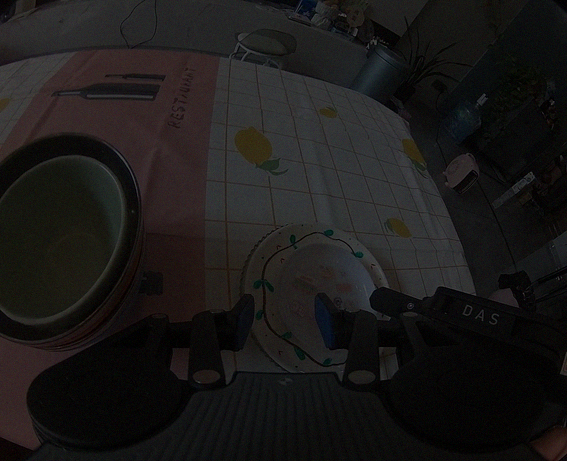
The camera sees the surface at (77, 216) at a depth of 12.8 centimetres.
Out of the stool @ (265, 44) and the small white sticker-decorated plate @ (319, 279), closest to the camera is the small white sticker-decorated plate.
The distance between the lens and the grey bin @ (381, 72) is 113.8 centimetres.
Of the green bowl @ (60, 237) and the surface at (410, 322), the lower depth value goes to the surface at (410, 322).
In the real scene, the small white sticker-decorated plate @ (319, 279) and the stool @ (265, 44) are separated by 112.3 centimetres, point to point.
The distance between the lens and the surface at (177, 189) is 23.2 centimetres.
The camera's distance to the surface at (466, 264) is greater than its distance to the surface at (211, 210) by 12.5 centimetres.
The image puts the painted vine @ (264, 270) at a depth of 20.8 centimetres.
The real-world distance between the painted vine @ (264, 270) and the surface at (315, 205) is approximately 11.2 centimetres.
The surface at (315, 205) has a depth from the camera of 28.8 centimetres.
